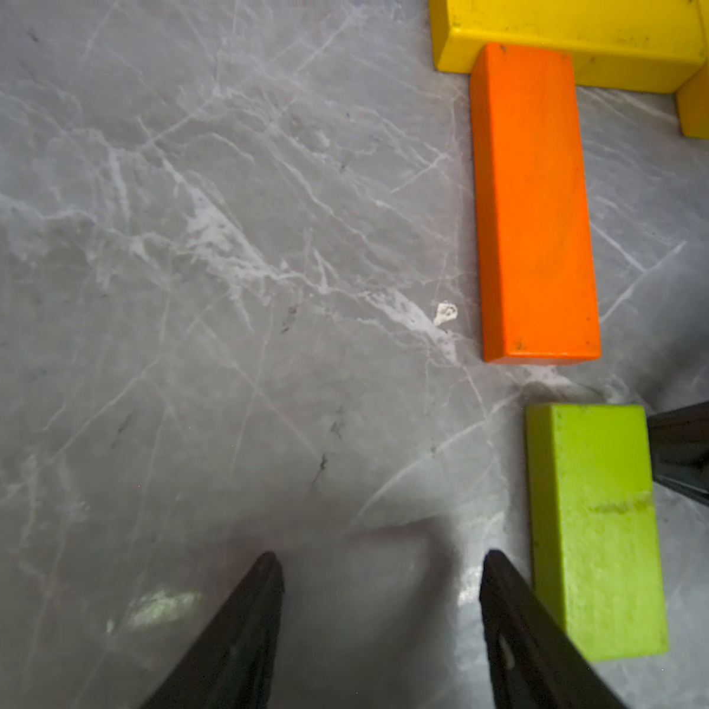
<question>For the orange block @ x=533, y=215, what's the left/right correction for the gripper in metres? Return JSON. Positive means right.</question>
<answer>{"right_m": 0.042}</answer>
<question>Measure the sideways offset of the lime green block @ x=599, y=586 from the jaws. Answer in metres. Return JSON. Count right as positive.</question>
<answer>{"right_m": 0.054}</answer>
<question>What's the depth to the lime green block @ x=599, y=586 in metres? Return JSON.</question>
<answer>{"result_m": 0.100}</answer>
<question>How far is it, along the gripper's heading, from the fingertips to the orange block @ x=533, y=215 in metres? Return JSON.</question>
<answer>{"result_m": 0.054}</answer>
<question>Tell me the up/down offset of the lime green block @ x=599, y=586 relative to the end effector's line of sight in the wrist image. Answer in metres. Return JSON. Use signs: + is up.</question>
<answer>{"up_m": -0.007}</answer>
